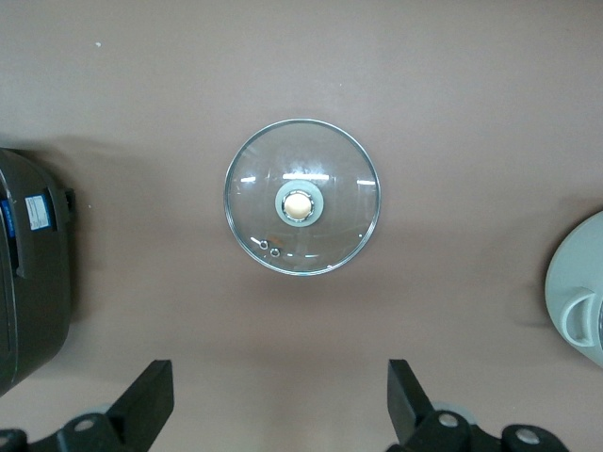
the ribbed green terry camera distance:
can't see any ribbed green terry
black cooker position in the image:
(x=34, y=268)
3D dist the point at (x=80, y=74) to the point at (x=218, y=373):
52.3 centimeters
